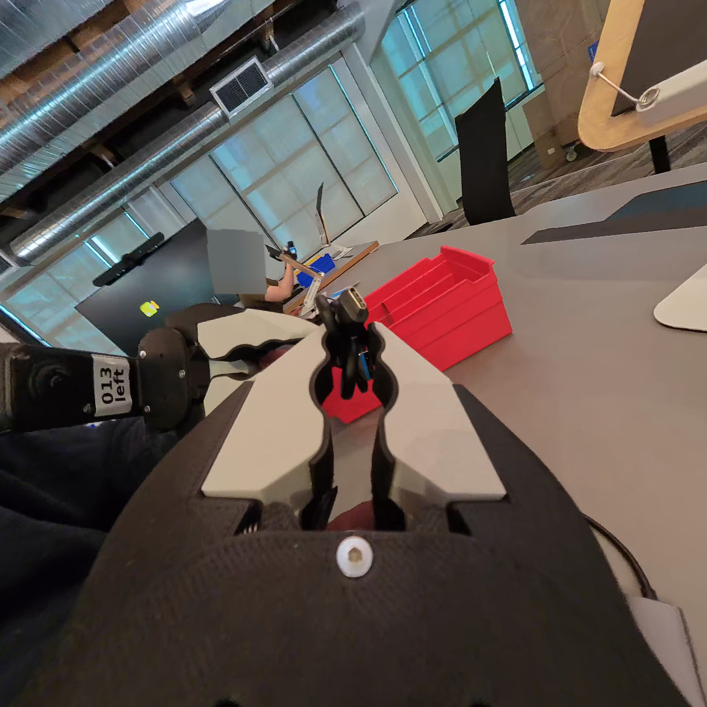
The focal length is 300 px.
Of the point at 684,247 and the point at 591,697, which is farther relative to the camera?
the point at 684,247

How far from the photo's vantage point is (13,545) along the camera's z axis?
0.22 meters

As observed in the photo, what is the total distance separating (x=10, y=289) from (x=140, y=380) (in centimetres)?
593.2

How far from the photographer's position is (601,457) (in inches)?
8.47

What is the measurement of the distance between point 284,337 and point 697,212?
20.58 inches

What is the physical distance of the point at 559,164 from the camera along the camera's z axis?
3407mm

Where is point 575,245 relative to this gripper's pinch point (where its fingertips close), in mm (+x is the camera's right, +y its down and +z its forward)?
(351, -156, 316)

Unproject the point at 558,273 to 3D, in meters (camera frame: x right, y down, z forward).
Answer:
(0.302, -0.118, 0.437)

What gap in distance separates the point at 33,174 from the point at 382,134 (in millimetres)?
4410

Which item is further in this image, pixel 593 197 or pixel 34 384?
pixel 593 197

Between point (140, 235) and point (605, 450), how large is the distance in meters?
5.47

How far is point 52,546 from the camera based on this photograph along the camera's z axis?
0.24 m

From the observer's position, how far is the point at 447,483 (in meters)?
0.07

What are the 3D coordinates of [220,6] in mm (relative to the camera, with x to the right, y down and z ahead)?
(-1063, -2783, 2376)

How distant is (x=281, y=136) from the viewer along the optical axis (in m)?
4.54

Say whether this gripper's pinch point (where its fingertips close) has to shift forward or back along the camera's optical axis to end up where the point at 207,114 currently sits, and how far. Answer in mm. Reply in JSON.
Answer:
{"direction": "forward", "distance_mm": 3497}

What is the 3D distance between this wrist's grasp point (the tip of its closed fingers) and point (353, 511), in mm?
228

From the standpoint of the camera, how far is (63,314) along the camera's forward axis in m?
4.29

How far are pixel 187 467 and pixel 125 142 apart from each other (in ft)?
17.62

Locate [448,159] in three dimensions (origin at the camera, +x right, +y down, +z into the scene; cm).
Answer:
(156.7, -319.8, 490.2)

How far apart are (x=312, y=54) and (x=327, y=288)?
3967mm

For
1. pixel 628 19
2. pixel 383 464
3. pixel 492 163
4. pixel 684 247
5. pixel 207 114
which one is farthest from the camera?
pixel 207 114

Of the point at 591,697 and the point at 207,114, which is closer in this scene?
the point at 591,697

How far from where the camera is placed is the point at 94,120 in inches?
98.18

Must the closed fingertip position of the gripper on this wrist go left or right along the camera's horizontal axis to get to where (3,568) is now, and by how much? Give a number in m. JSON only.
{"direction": "left", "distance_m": 0.244}

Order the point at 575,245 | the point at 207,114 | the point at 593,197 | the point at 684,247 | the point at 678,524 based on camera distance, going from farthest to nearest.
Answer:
1. the point at 207,114
2. the point at 593,197
3. the point at 575,245
4. the point at 684,247
5. the point at 678,524

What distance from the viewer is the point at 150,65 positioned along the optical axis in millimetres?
2410
